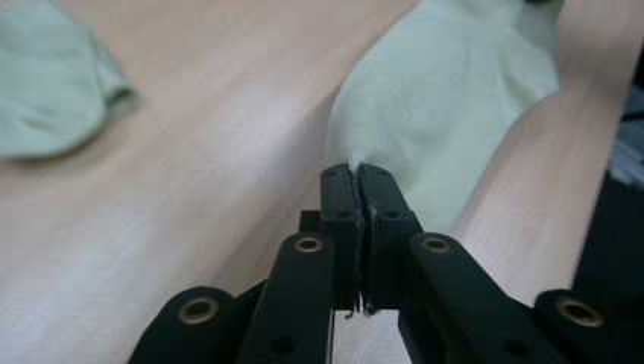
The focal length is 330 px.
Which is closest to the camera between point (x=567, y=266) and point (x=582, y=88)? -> That's point (x=567, y=266).
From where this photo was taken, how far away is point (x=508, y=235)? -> Around 0.16 m.
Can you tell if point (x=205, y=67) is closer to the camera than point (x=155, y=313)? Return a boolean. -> false
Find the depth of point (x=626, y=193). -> 0.18 m.
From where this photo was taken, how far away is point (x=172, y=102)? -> Its depth is about 0.17 m.
